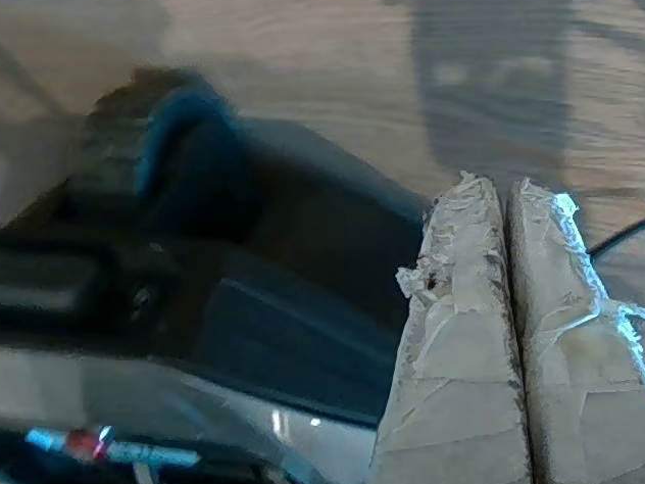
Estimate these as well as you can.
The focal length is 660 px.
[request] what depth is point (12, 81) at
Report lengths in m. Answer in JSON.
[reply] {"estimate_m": 0.599}
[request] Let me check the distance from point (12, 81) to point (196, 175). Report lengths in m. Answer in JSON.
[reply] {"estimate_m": 0.217}
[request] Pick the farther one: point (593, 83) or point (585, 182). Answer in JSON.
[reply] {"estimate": "point (585, 182)"}
